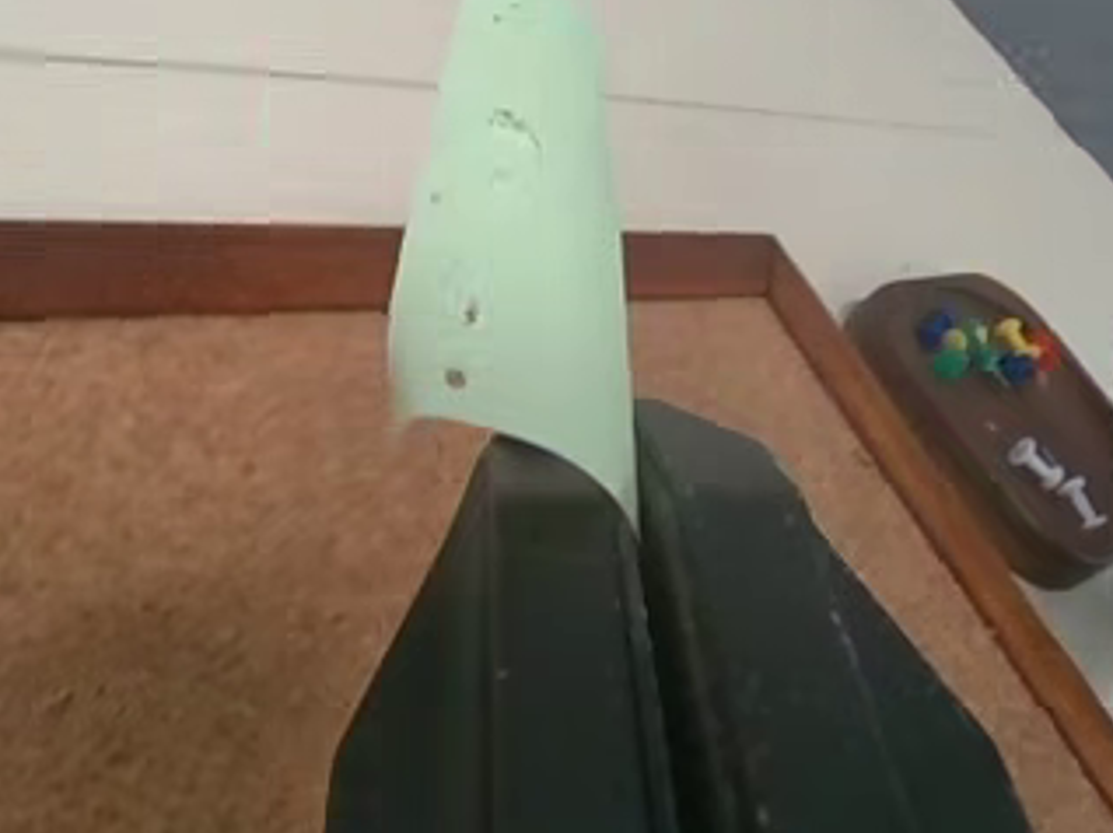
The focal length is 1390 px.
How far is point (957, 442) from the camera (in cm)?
33.5
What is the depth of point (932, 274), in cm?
41.8
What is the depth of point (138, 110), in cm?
26.4
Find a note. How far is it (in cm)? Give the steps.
Pixel: (516, 194)
Endpoints: (405, 235), (622, 224)
Apparent size = √((622 - 405)² + (235 - 224)²) = 217 px
Actual size ≈ 1.7 cm
Distance = focal length × actual size / apparent size = 1390 × 1.7 / 217 = 10.9 cm
